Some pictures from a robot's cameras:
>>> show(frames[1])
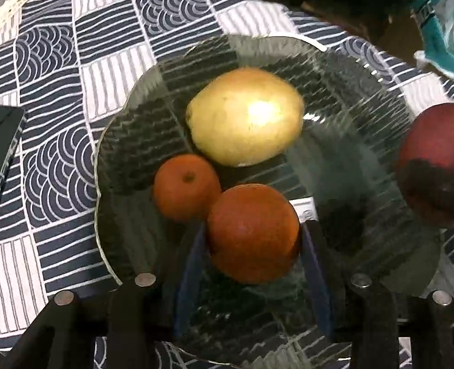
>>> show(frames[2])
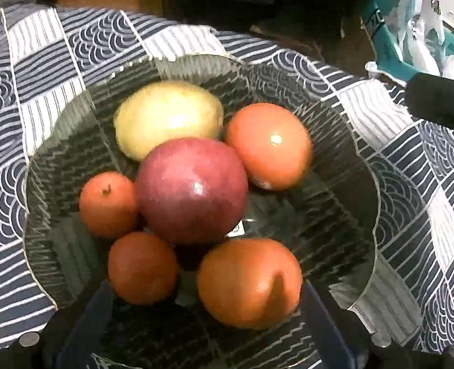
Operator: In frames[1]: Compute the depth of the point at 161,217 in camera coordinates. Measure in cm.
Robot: 19.7 cm
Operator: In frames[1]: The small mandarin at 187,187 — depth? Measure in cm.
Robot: 16.8 cm
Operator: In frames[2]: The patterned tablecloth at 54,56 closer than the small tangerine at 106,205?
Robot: No
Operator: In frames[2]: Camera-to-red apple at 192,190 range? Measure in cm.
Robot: 15.8 cm
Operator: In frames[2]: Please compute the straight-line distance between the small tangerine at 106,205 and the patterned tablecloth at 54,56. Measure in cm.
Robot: 21.6 cm
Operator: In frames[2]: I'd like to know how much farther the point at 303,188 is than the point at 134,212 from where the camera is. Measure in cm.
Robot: 6.0 cm
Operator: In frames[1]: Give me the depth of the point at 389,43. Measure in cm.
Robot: 49.7 cm
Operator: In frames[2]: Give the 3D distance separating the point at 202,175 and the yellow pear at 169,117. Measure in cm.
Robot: 5.4 cm
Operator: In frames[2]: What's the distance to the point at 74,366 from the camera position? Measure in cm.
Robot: 6.5 cm
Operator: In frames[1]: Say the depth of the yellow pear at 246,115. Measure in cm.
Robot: 17.1 cm
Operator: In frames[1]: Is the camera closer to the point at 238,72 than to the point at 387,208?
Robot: Yes
